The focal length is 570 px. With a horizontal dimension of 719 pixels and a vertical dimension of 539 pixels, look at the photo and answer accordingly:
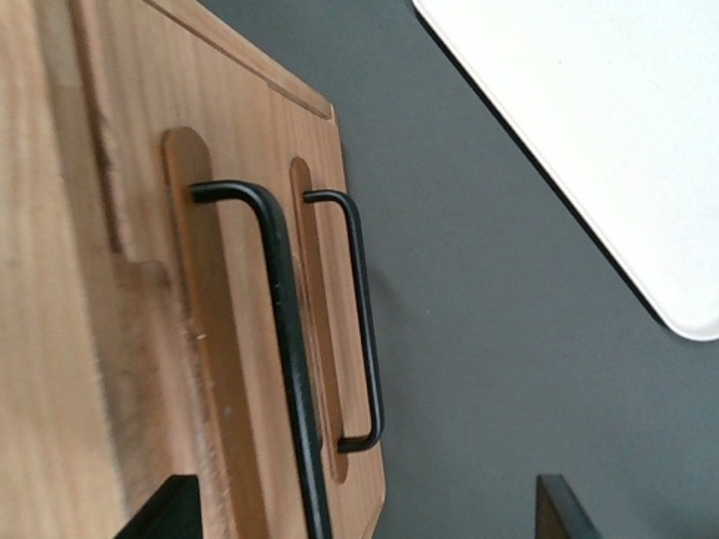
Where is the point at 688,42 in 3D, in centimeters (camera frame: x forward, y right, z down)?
(41.6, 24.8, -17.1)

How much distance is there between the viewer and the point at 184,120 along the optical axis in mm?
224

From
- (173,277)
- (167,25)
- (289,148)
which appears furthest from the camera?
(289,148)

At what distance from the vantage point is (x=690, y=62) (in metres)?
0.417

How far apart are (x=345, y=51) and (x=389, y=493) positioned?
38.6cm

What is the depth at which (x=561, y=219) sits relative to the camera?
45.1 centimetres

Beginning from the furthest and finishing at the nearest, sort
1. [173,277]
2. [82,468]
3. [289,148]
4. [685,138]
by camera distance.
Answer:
[685,138], [289,148], [173,277], [82,468]

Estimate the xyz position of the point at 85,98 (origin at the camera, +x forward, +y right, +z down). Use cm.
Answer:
(17.2, -8.0, -5.0)

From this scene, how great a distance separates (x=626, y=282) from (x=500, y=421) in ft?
0.512

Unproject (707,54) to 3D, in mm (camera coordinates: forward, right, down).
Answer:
(414, 261, -162)

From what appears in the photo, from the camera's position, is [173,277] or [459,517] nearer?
[173,277]

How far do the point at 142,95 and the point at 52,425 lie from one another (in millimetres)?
109

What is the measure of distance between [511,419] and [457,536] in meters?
0.121

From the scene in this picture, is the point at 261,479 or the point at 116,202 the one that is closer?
the point at 116,202

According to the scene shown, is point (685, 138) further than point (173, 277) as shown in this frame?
Yes

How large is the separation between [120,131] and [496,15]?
0.354 metres

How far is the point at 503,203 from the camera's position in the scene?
459 millimetres

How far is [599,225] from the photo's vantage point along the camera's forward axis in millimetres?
442

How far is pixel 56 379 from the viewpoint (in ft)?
0.545

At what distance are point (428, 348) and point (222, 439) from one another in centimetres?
29.7

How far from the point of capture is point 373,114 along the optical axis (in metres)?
0.475

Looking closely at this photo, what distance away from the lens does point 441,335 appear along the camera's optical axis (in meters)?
0.482

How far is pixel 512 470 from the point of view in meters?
0.480
